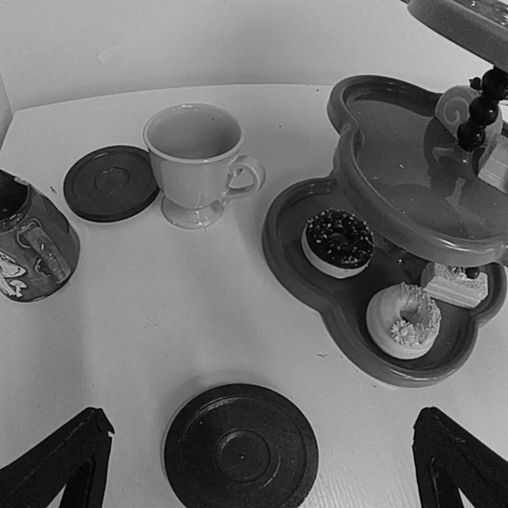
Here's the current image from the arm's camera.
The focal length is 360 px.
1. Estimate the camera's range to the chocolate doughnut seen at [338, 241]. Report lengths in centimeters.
32.5 cm
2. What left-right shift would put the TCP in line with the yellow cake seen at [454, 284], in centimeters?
right 18.3 cm
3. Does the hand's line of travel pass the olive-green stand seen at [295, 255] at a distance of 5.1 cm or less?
no
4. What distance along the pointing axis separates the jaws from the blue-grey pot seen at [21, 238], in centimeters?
15.2 cm
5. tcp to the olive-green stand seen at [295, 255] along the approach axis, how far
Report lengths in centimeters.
23.9 cm
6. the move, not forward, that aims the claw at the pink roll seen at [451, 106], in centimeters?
right 16.9 cm, then up 8.5 cm
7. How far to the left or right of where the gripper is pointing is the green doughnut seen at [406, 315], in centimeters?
right 12.6 cm
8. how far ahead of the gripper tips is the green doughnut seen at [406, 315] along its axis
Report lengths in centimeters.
18.0 cm
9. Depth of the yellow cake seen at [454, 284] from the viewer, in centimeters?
31.1 cm
